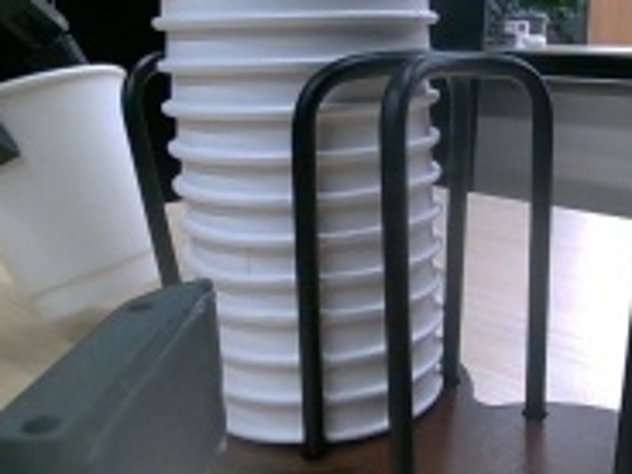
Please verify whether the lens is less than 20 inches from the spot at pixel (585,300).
Yes.
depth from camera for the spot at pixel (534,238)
About 9.0 inches.
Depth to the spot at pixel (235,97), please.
About 8.4 inches.
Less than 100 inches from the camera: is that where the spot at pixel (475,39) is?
Yes.
